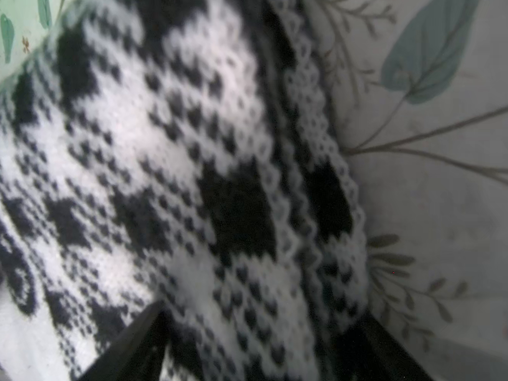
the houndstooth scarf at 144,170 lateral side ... left
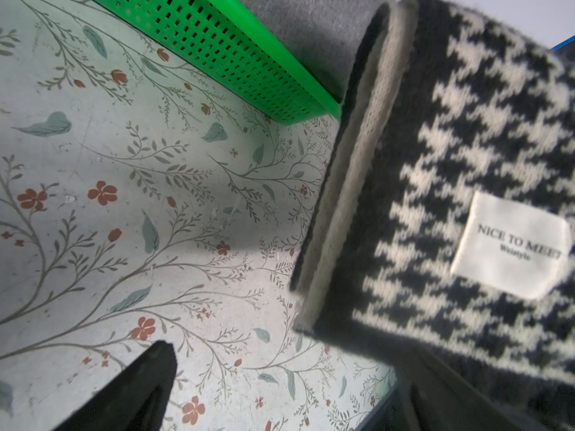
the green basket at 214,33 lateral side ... left
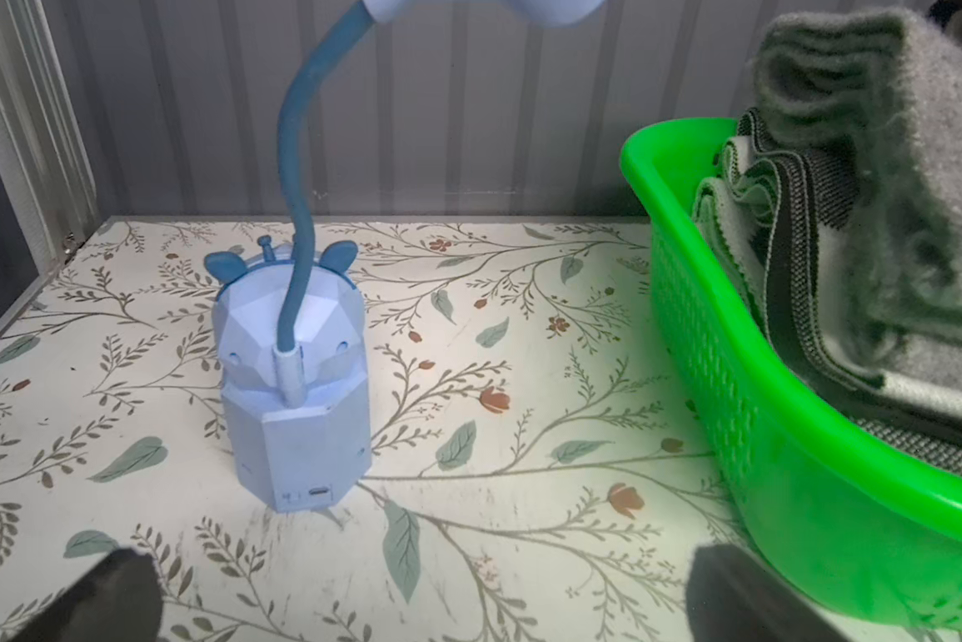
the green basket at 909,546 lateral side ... right
